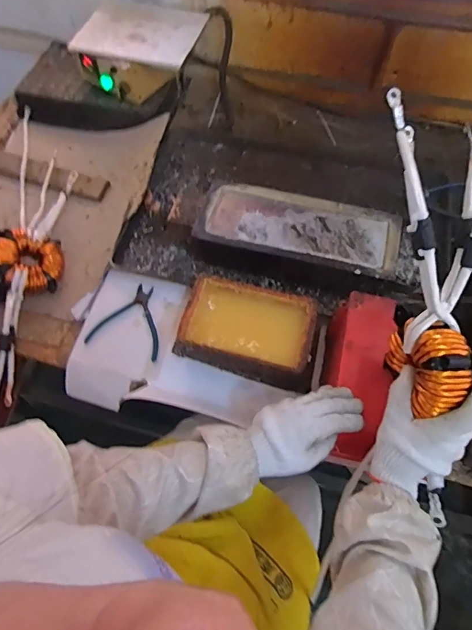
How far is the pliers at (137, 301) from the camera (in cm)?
75.1
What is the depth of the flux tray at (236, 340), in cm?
70.0
